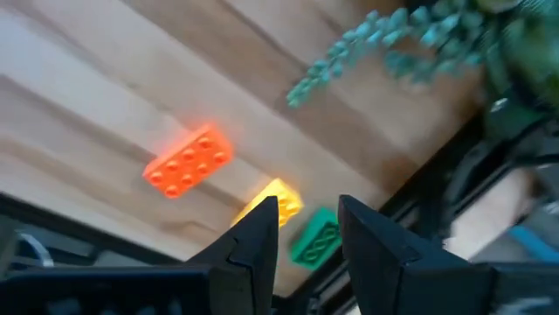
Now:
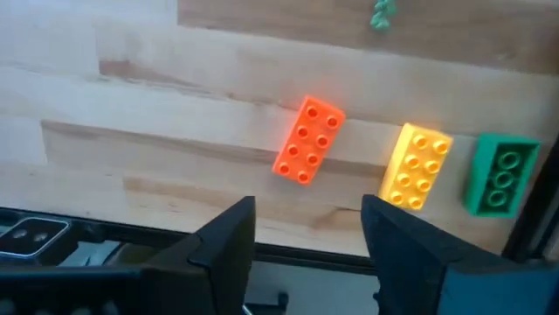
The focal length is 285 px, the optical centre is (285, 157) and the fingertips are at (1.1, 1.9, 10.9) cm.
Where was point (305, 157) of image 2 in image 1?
[181, 177]
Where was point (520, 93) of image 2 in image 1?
[353, 189]
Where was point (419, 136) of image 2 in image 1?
[283, 194]
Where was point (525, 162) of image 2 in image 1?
[337, 237]
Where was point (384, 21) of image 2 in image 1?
[296, 101]
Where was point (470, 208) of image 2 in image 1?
[292, 255]
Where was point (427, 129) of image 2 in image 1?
[291, 190]
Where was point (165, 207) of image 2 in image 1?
out of view
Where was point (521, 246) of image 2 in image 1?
[309, 288]
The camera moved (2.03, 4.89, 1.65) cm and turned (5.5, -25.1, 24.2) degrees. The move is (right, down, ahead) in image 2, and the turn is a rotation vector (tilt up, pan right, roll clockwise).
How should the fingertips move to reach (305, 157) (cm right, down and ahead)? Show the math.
Match in image 1: (181, 177)
Lens distortion: small
Corrected for the turn = (181, 177) rotated by (-5.5, 25.1, -24.2) degrees = (328, 217)
Disparity in y = 217 - 157 = 60 px
Pixels from centre = 217 - 157 = 60 px
Depth = (focal length * move down - pixels from centre * move ahead) / disparity = (285 * 4.89 - 60 * 1.65) / 60 = (1393.65 - 99) / 60 = 1294.65 / 60 = 21.6 cm
Right of the camera = (x - centre x) * depth / focal length = (305 - 285) * 21.6 / 285 = 1.5 cm
Down from the camera = (y - centre y) * depth / focal length = (157 - 157) * 21.6 / 285 = 0.0 cm
Offset = (right, down, depth) - fingertips = (1.5, 0.0, 21.6) - (1.1, 1.9, 10.9) = (0.4, -1.9, 10.7) cm
Is that point where the fingertips would close? no
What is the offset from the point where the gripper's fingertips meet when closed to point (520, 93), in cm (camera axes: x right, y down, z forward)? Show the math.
Match in image 1: (353, 189)
Lens distortion: small
Corrected for the turn = (353, 189) rotated by (-5.5, 25.1, -24.2) degrees = (526, 158)
Disparity in y = 158 - 93 = 65 px
Pixels from centre = 158 - 157 = 1 px
Depth = (focal length * move down - pixels from centre * move ahead) / disparity = (285 * 4.89 - 1 * 1.65) / 65 = (1393.65 - 1.65) / 65 = 1392 / 65 = 21.4 cm
Right of the camera: about 17.9 cm
Down from the camera: about -4.9 cm
Offset = (right, down, depth) - fingertips = (17.9, -4.9, 21.4) - (1.1, 1.9, 10.9) = (16.8, -6.8, 10.5) cm
Is that point where the fingertips would close? no
